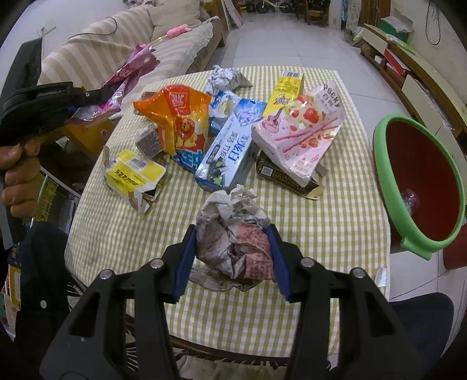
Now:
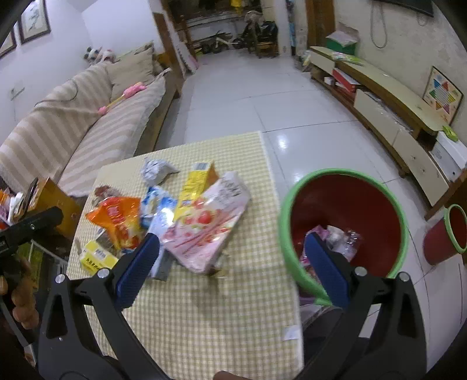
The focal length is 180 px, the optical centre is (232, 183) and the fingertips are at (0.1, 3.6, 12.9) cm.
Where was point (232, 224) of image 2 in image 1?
[334, 134]
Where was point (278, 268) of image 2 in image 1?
[372, 197]
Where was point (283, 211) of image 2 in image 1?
[379, 136]
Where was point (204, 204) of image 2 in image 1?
[310, 101]
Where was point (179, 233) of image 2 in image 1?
[282, 124]
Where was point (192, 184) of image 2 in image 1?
[286, 86]
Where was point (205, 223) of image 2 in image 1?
[311, 122]
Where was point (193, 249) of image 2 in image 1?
[295, 149]
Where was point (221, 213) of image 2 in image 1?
[325, 118]
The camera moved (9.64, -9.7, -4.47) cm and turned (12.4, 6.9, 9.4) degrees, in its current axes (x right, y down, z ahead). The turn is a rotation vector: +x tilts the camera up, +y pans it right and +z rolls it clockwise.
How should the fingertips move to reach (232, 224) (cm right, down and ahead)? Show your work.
Same point in image 1: (334, 134)
Lens distortion: too large to triangulate
Depth by eye ~ 26.5 cm
Right of the camera ~ 0.1 cm
Down from the camera ~ 6.2 cm
From the fingertips = (right, down, depth) - fingertips = (0.1, 6.2, 26.5) - (0.1, 3.6, 12.9) = (0.0, 2.6, 13.6) cm
Between the fingers? no
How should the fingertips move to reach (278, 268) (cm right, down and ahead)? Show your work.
Same point in image 1: (372, 197)
Lens distortion: too large to triangulate
Depth by eye ~ 24.5 cm
Right of the camera ~ 7.0 cm
Down from the camera ~ 12.9 cm
From the fingertips = (right, down, depth) - fingertips = (7.0, 12.9, 24.5) - (0.1, 3.6, 12.9) = (6.9, 9.3, 11.6) cm
Between the fingers? no
